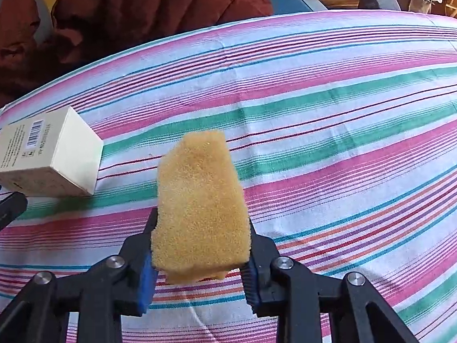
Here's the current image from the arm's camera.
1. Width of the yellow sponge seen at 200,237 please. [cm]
About 3.5 centimeters.
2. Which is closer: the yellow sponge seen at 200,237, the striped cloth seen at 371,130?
The yellow sponge is nearer the lens.
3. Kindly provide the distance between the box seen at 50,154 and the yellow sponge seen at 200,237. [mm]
It's about 117 millimeters.
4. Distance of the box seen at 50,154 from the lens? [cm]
14.3 centimeters, roughly.
